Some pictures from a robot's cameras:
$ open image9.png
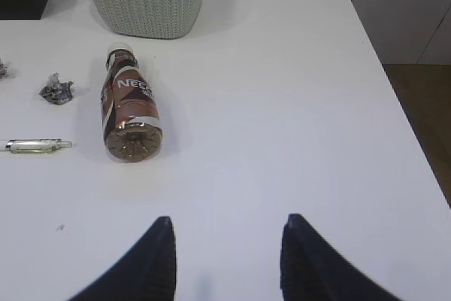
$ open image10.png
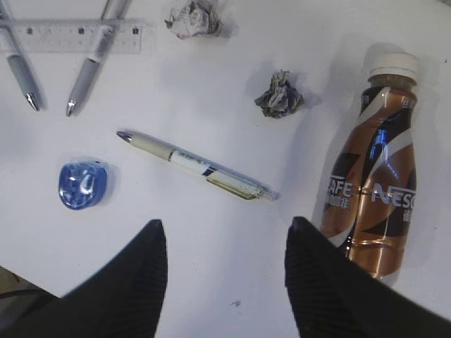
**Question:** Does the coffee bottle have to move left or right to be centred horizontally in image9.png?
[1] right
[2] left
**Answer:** 1

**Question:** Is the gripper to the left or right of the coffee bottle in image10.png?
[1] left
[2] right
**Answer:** 1

